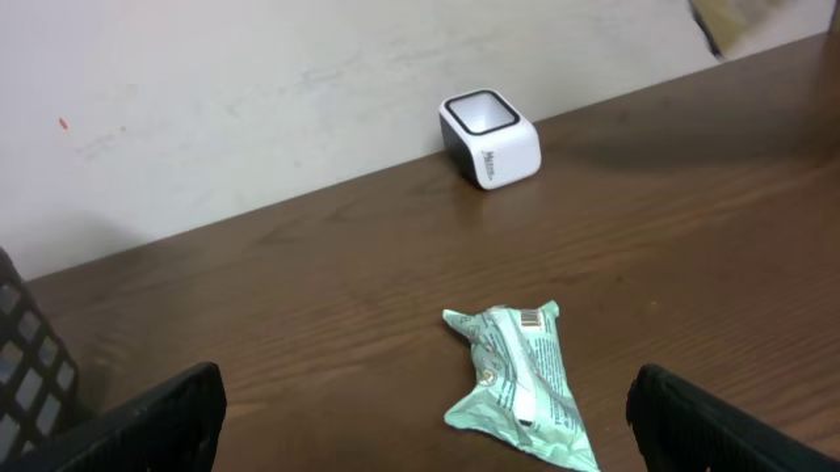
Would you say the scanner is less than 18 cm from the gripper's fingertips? no
